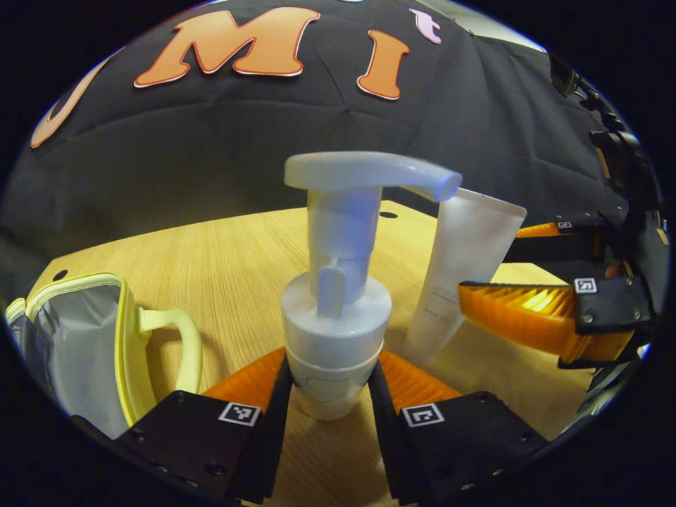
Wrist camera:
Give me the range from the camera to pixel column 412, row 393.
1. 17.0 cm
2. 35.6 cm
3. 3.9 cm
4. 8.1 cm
4
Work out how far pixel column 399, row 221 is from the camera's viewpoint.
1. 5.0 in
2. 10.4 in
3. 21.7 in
3
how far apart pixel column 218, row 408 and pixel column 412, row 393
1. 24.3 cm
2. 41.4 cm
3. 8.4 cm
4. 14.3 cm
3
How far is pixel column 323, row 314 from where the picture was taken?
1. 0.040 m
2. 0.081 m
2
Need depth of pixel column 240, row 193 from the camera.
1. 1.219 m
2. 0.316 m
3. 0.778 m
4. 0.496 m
4
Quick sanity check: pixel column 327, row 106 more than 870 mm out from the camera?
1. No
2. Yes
1
